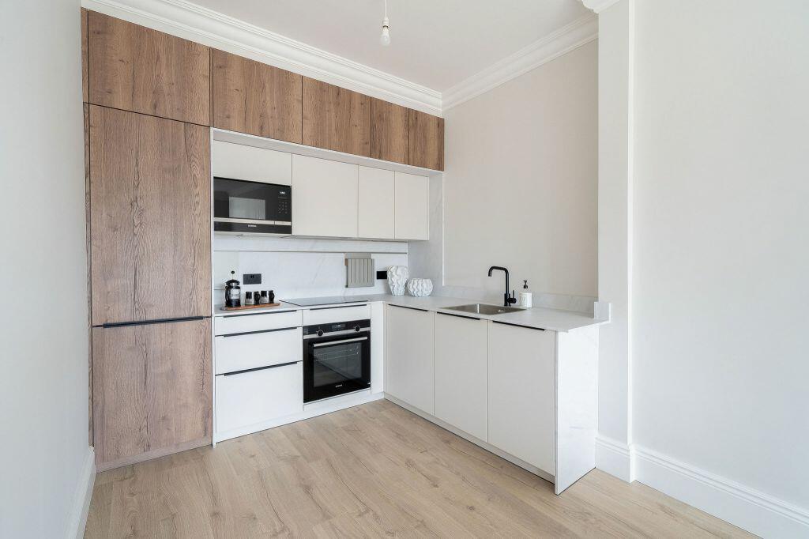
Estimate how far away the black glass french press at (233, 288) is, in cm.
277.0
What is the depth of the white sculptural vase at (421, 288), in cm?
363.9
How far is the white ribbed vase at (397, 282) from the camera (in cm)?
374.2
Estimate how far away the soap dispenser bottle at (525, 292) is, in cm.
280.7
